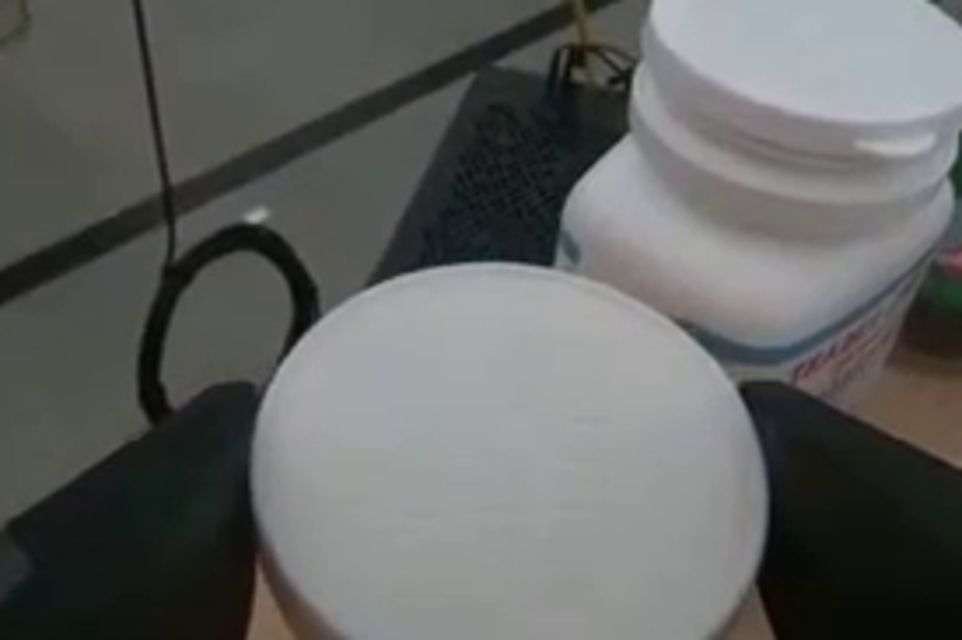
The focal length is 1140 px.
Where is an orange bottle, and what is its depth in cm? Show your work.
Pixel: (501, 564)
Opposite edges: (264, 561), (757, 561)
Size in pixels = 757 - 264 = 493 px
Real size ≈ 3.9 cm
Depth = focal length · real size / size in pixels = 1140 · 3.9 / 493 = 9.0 cm
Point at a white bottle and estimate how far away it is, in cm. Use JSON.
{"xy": [802, 145], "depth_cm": 12.5}
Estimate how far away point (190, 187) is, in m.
1.815
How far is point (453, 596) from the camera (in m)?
0.087
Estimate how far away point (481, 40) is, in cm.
218.7
